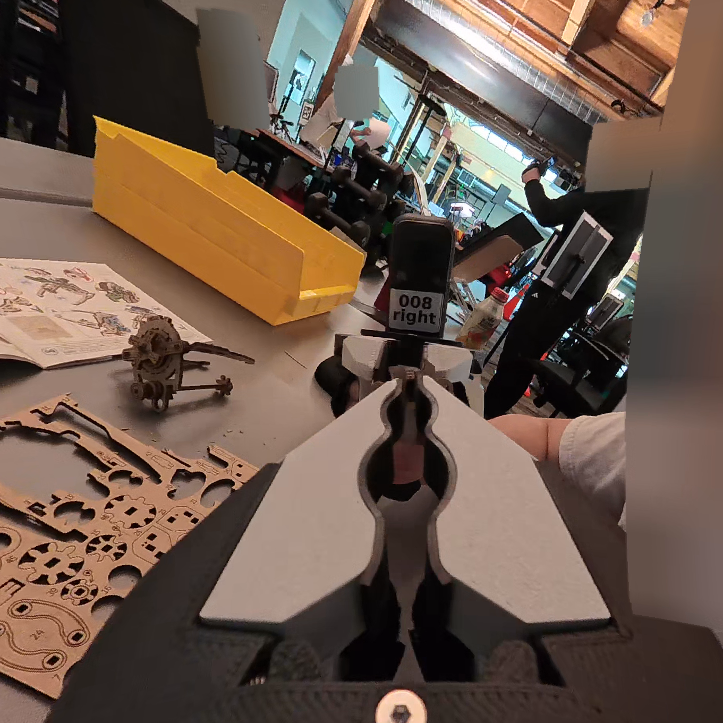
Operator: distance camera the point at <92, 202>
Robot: Approximately 0.60 metres.
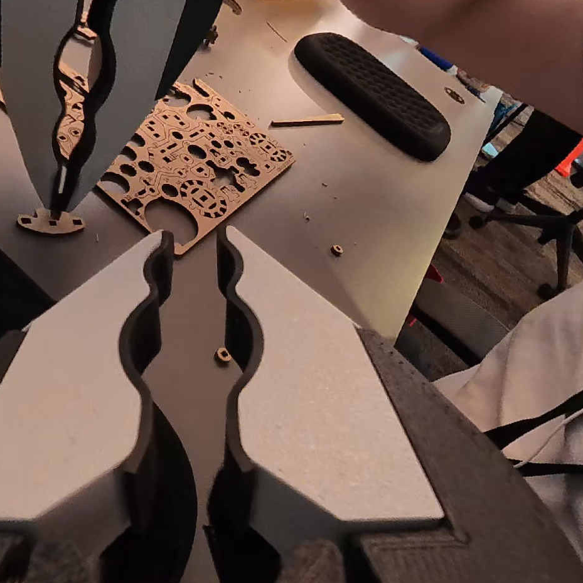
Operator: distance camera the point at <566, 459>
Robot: Approximately 0.29 metres.
